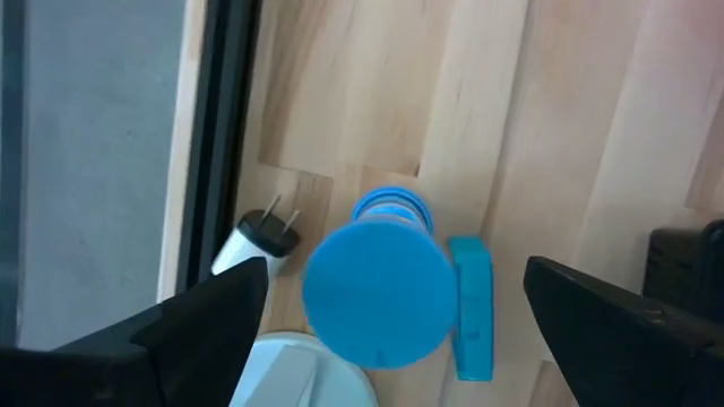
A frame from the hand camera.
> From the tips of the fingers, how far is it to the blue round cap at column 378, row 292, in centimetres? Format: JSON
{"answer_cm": 1.4}
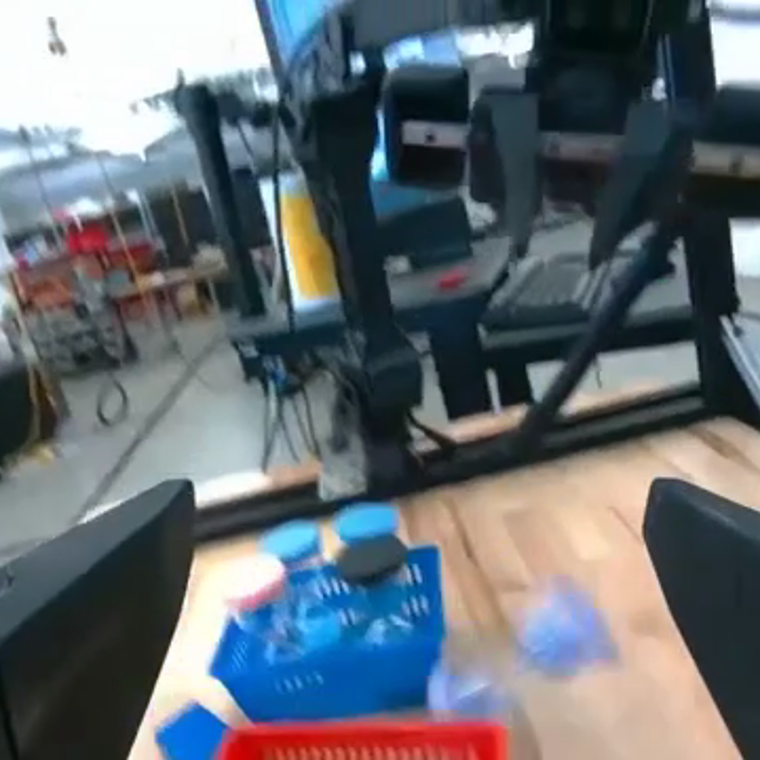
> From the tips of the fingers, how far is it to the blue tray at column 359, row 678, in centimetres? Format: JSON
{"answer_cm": 35.5}
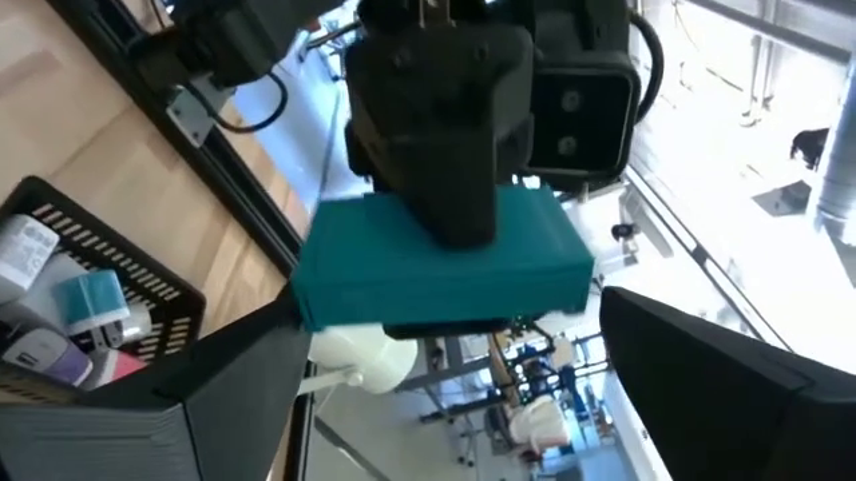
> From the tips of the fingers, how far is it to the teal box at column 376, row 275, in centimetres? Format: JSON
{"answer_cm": 2.9}
